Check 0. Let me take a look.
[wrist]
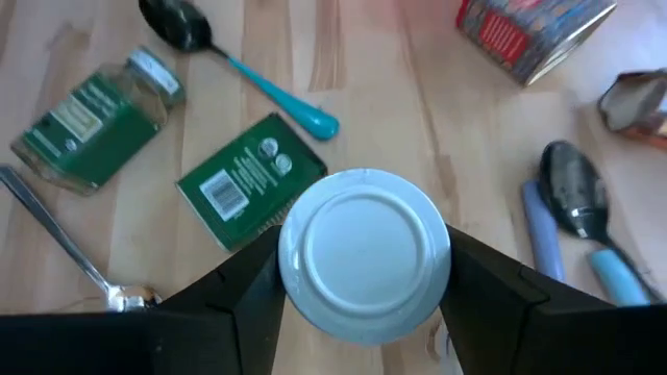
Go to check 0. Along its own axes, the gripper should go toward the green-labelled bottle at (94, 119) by 16.5 centimeters to the left and 1.9 centimeters up.
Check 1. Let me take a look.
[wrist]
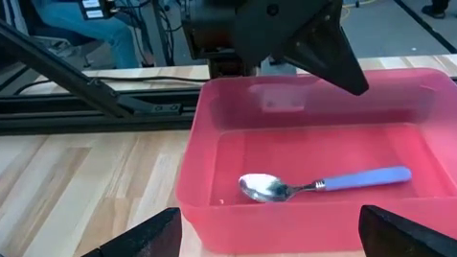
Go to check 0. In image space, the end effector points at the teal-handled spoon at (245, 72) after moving up.
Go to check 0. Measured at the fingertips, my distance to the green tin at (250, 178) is 12.4 centimeters.
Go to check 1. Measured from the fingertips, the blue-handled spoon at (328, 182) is 19.3 centimeters away.
